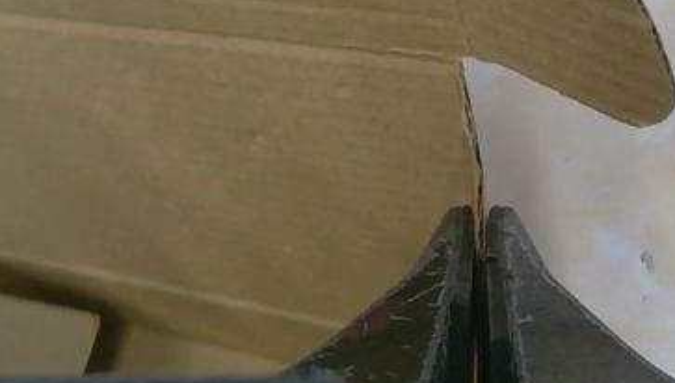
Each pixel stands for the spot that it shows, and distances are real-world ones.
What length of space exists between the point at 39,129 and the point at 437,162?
0.102 metres

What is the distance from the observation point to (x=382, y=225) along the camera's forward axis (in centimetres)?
17.9

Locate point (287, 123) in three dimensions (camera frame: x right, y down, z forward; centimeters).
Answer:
(-0.9, -1.4, 16.7)

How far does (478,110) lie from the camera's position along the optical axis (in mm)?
271

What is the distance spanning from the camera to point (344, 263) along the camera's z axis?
7.71 inches

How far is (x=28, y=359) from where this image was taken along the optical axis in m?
0.262

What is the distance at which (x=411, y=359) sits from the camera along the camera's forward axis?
83 millimetres

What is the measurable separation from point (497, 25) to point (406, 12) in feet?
0.051

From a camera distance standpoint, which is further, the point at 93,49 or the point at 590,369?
the point at 93,49

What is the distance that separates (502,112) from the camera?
267 millimetres

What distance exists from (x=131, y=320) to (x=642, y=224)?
0.165 m

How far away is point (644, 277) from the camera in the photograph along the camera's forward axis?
0.760 ft

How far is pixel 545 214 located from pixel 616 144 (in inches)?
1.27

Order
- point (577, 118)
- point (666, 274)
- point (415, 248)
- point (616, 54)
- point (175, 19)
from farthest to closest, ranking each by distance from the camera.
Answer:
point (577, 118) > point (666, 274) > point (415, 248) > point (175, 19) > point (616, 54)

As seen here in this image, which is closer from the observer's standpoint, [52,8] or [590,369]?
[590,369]

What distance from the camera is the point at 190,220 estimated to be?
0.694ft

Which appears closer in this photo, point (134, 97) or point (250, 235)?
point (134, 97)

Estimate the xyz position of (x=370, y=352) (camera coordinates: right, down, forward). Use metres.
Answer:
(0.004, 0.016, 0.085)

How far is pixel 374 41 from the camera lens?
0.140m

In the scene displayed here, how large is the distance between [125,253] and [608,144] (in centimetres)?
14.6

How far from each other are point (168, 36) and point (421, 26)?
0.054 metres

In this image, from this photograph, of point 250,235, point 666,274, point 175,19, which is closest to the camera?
point 175,19

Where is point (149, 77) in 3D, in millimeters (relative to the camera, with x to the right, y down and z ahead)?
(-37, -24, 173)
